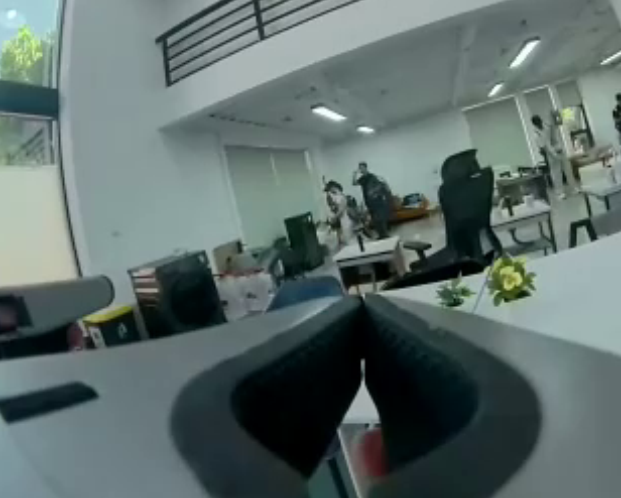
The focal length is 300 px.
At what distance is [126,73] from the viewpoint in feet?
9.66

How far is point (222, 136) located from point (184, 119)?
1194mm

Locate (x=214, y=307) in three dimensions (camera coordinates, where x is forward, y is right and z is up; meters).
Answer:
(3.039, -0.910, -0.576)

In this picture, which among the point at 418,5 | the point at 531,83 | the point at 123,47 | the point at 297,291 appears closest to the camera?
the point at 297,291

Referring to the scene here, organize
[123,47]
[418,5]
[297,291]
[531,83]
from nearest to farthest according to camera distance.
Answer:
[297,291], [418,5], [123,47], [531,83]

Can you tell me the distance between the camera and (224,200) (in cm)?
445.8

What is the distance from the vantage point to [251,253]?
14.276 feet

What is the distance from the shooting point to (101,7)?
2.52 m

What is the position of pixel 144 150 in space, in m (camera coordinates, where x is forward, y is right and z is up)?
(3.261, -1.952, 1.018)

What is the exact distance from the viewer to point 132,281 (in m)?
2.78

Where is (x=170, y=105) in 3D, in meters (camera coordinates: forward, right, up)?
(3.270, -1.736, 1.586)

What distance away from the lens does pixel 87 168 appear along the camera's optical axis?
105.99 inches

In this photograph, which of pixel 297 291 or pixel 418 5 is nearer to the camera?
pixel 297 291

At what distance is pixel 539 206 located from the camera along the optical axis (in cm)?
217.1

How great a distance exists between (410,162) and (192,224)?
4320 millimetres

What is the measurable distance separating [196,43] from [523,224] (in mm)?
4041

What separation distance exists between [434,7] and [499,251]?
6.792ft

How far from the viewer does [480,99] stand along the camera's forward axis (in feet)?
15.83

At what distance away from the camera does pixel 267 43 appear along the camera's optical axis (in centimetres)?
255.9

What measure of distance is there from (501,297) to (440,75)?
448.5 centimetres

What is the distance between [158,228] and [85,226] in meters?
0.85

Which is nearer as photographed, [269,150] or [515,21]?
[515,21]

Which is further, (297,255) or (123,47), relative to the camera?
(297,255)
